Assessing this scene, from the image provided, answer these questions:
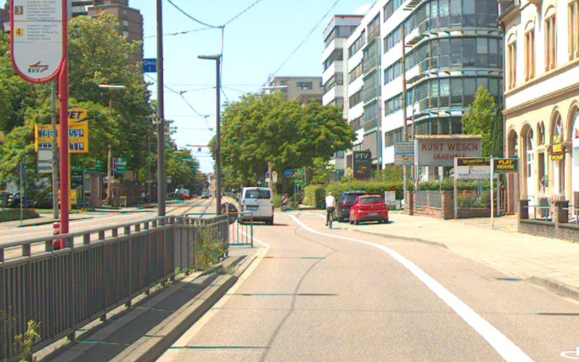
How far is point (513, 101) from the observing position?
171ft

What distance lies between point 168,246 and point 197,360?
610 cm

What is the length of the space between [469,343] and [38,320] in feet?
14.4

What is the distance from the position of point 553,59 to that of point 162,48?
100 ft

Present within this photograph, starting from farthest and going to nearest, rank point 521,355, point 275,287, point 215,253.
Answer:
point 215,253 → point 275,287 → point 521,355

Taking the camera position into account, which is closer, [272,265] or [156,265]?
[156,265]

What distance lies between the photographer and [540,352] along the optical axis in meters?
10.5

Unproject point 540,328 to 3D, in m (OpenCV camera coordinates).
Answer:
(2.81, 1.58, 12.29)

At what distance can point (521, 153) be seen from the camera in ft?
167

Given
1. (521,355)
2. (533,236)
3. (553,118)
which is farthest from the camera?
(553,118)

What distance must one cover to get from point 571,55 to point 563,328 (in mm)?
30617

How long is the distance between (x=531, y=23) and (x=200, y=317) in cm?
3748

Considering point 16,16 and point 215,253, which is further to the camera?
point 215,253

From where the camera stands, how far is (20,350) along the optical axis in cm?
757

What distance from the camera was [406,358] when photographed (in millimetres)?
10256

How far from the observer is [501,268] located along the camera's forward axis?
73.2 ft

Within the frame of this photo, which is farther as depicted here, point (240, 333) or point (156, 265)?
point (156, 265)

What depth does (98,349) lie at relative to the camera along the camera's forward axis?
9851mm

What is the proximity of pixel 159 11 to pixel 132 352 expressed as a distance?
7.88 metres

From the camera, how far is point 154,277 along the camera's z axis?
1471 cm

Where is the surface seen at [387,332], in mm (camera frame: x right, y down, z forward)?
(1079, 1571, 12116)

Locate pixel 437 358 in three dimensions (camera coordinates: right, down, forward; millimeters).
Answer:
(1357, 1554, 10102)

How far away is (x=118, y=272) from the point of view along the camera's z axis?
40.4ft
